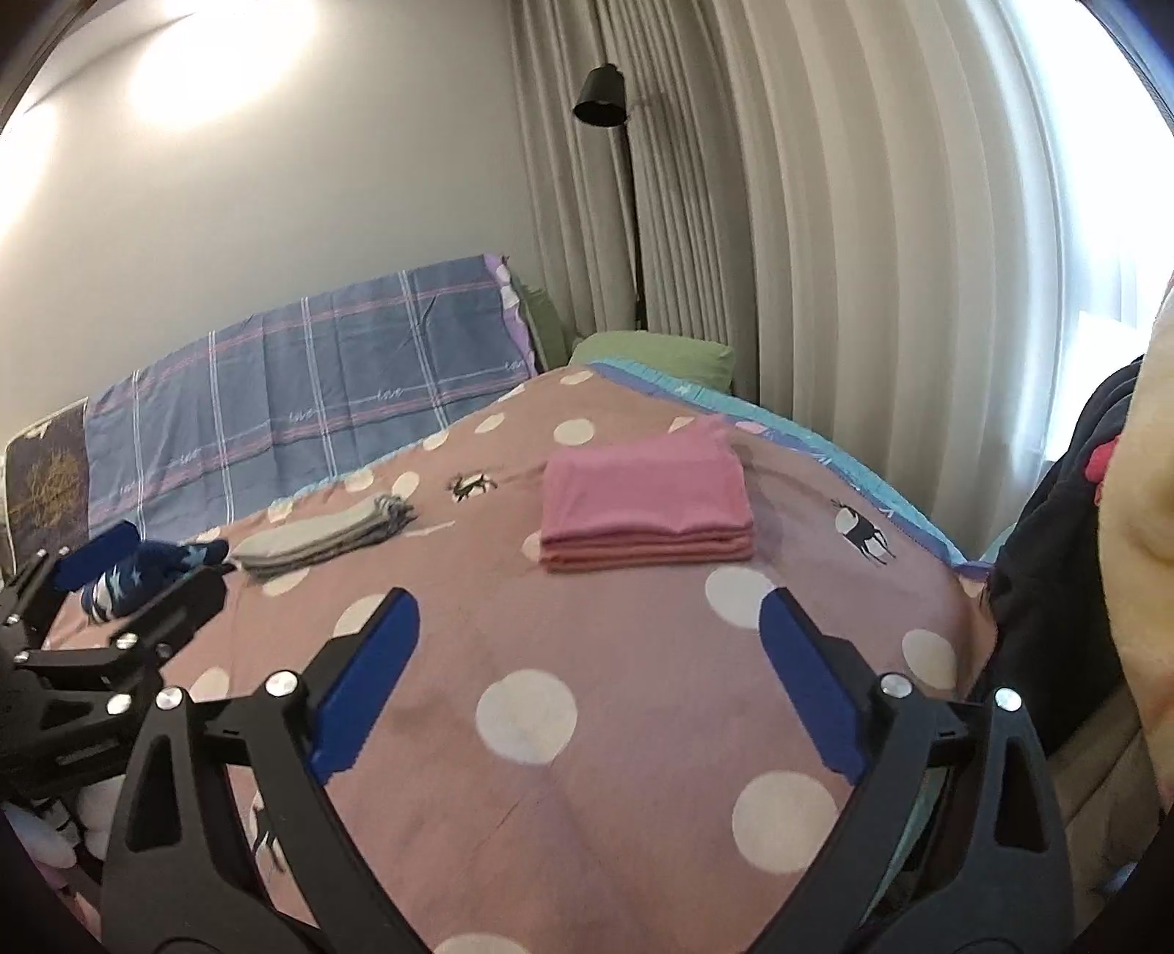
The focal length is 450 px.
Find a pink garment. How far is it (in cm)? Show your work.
Position in the image: (666, 498)
Endpoints: (543, 500), (745, 487)
Span in pixels = √((745 − 543)² + (500 − 487)²) = 202 px
True span ≈ 20.2 cm
Depth = focal length × true span ÷ span in pixels = 450 × 20.2 ÷ 202 = 45.0 cm
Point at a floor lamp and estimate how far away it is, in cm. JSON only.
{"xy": [601, 104], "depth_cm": 78.7}
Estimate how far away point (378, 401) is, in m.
1.074
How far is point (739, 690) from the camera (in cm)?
27.0
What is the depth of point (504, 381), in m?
1.219
